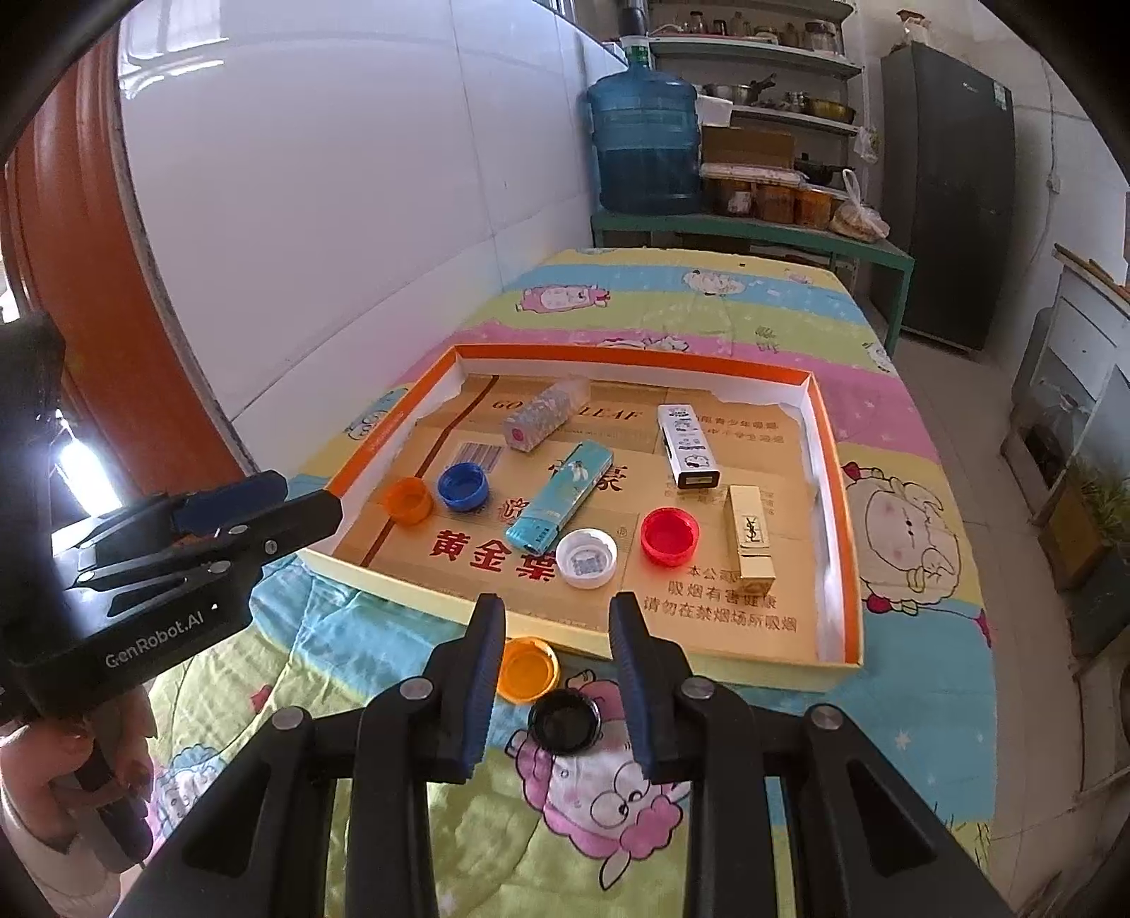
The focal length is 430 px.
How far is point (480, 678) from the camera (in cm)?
8.6
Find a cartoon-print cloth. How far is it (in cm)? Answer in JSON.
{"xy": [547, 836], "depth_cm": 13.4}
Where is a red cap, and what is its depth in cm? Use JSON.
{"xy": [669, 534], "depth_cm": 22.7}
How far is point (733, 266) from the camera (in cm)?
56.8
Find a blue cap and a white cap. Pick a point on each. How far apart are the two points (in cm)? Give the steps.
Blue cap: pixel (465, 489), depth ≈ 26.5 cm
White cap: pixel (586, 553), depth ≈ 22.2 cm
Gap across the image ≈ 8.0 cm
Depth gap = 26.5 − 22.2 = 4.3 cm
Distance = √(gap across the image² + depth gap²) = √(8.0² + 4.3²) = 9.1 cm
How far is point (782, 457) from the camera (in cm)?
26.1
